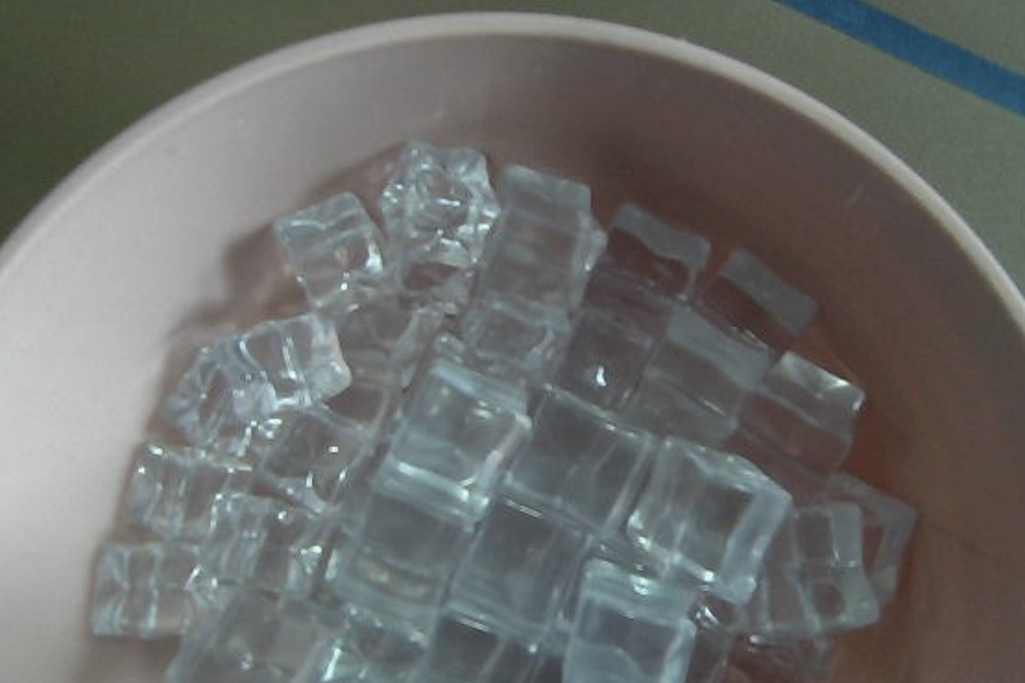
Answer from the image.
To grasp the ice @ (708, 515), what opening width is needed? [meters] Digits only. 0.028
